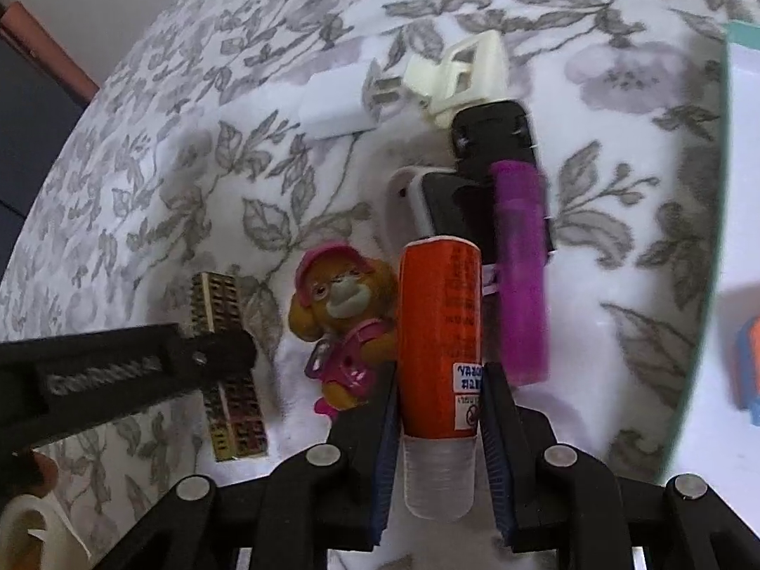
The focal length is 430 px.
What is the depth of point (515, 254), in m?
0.15
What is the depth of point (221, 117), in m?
0.29
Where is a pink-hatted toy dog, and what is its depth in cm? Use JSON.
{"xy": [344, 320], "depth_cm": 16.3}
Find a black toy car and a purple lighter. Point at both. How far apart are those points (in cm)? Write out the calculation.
Black toy car: pixel (492, 134), depth ≈ 16.8 cm
Purple lighter: pixel (521, 271), depth ≈ 15.0 cm
Gap across the image ≈ 5.5 cm
Depth gap = 16.8 - 15.0 = 1.8 cm
Straight-line distance = √(gap across the image² + depth gap²) = √(5.5² + 1.8²) = 5.8 cm
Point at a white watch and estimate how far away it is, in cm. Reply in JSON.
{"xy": [421, 211], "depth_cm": 14.6}
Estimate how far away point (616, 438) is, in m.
0.14
